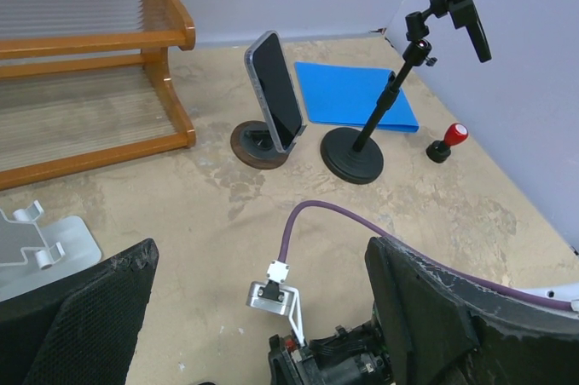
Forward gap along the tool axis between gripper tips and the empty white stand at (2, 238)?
93 millimetres.
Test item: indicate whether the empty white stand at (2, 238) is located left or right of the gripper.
Left.
